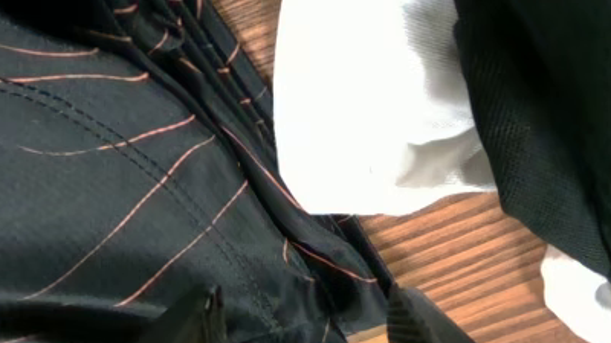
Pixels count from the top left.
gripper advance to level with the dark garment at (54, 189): 23 mm
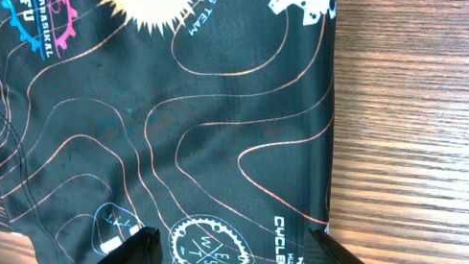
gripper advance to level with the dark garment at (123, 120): 64 mm
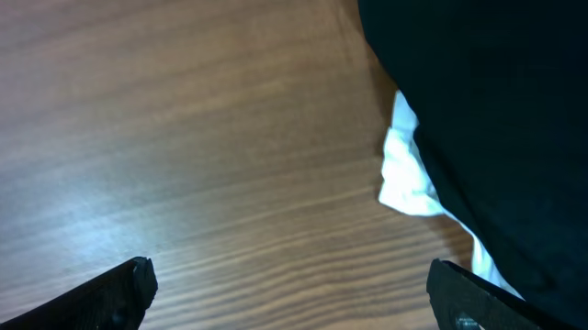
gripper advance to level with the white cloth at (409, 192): 152 mm
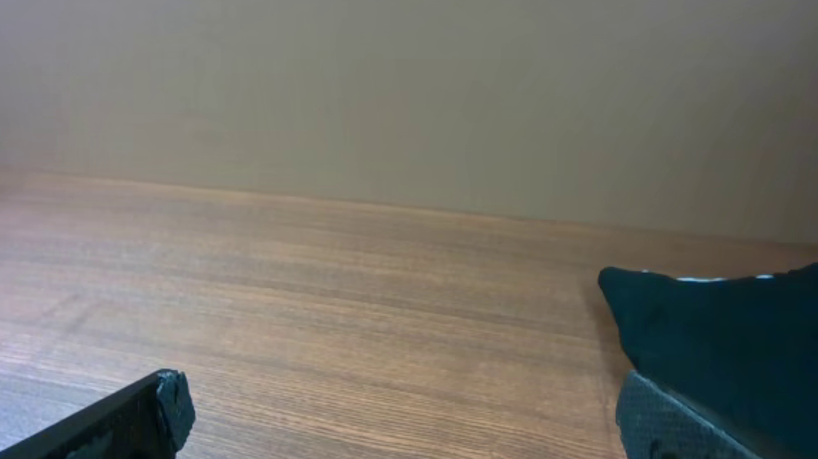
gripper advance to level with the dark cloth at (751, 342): 234 mm
